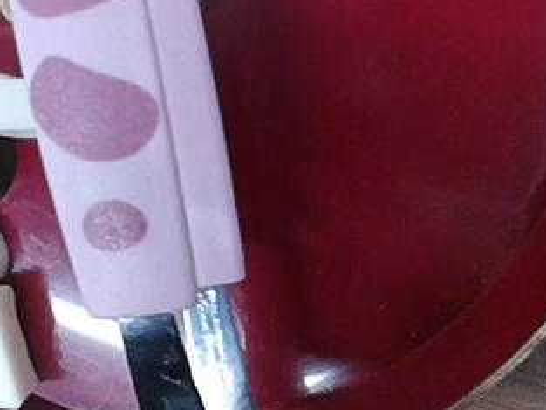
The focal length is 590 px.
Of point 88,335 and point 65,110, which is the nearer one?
point 65,110

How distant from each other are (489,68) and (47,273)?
0.13 m

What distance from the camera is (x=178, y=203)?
9.4 centimetres

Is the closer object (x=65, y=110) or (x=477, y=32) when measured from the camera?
(x=65, y=110)

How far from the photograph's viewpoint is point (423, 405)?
13.1 cm

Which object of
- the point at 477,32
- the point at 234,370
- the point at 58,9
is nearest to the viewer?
the point at 58,9

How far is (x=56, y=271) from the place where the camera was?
16.3 cm

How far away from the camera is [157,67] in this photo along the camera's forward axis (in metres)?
0.09

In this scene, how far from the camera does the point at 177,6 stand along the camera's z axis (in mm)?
96

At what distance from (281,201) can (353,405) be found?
0.184 ft

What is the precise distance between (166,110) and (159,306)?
0.03m

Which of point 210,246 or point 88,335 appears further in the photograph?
point 88,335

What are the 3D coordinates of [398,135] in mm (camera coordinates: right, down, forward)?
(32, -17, 147)

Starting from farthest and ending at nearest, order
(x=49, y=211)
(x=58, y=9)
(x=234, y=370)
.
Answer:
(x=49, y=211) > (x=234, y=370) > (x=58, y=9)

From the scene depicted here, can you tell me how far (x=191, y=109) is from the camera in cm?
9.6

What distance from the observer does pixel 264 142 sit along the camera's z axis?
5.98 inches

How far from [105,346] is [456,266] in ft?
0.32

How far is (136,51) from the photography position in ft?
0.28

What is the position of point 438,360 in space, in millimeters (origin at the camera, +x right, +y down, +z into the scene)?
(41, 38, 139)

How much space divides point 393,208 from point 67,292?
0.09 metres

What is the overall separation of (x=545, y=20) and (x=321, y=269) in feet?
0.28

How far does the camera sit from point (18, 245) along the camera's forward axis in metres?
0.16

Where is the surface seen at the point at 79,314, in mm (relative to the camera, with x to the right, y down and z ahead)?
(-55, 33, 163)
